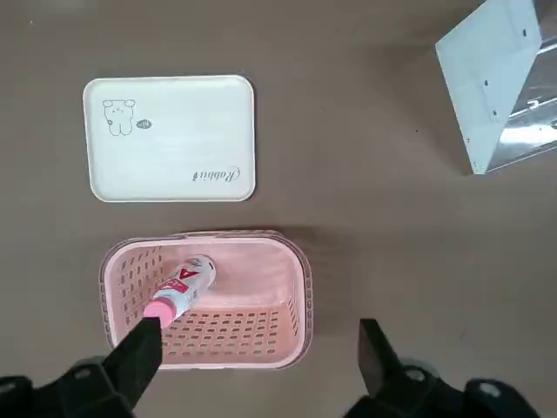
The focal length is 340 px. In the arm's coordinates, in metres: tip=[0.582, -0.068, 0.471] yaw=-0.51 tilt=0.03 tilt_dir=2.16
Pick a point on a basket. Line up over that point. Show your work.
Basket: pixel (227, 338)
Where the gripper would land: (286, 212)
Gap right in the picture ≈ -0.095 m
Gap up in the picture ≈ -0.200 m
Picture right, in the arm's axes = (cos(yaw), sin(yaw)) = (cos(-0.51), sin(-0.51)) = (0.873, -0.488)
Picture up, in the arm's axes = (-sin(yaw), cos(yaw)) = (0.488, 0.873)
Move = gap right × picture right + gap up × picture up = -0.095 × (0.873, -0.488) + (-0.200) × (0.488, 0.873) = (-0.181, -0.128) m
Goal = tip + move = (0.582, -0.068) + (-0.181, -0.128) = (0.401, -0.196) m
Distance to move = √((-0.181)² + (-0.128)²) = 0.222 m
Already lined up (within 0.02 m)? 0.222 ≥ 0.02, so no
